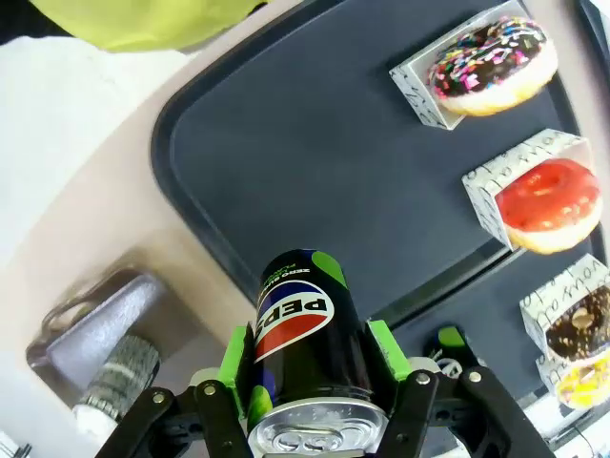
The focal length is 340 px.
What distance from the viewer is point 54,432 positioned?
0.420 meters

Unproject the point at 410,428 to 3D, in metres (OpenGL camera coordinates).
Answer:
(0.025, -0.047, -0.077)

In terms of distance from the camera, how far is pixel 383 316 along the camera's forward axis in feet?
1.035

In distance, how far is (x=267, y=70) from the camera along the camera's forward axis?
0.233 metres

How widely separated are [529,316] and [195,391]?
334 millimetres

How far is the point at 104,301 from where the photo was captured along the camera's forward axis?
302 mm

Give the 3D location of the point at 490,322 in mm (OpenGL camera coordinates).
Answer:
(192, -80, -329)

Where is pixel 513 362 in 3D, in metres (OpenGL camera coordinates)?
(0.249, -0.142, -0.358)

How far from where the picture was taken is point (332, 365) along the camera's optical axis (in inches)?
4.23

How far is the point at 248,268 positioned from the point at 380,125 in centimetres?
16.2

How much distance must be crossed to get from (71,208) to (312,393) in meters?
0.297

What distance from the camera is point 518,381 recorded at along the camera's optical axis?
0.374m

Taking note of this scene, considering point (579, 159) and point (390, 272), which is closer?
point (579, 159)

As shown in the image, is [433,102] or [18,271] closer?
[433,102]

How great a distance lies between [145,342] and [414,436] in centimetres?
30.9

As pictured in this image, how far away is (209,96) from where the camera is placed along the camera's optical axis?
0.783ft

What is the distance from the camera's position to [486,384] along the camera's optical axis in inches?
3.61

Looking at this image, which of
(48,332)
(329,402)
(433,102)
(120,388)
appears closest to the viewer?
(329,402)

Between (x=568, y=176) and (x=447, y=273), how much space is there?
142 millimetres

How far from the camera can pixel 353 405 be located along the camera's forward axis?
9.5cm

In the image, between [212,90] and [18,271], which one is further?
[18,271]

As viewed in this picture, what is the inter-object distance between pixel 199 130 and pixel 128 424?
0.728 feet

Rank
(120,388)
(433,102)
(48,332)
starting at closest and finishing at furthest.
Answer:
(433,102), (120,388), (48,332)
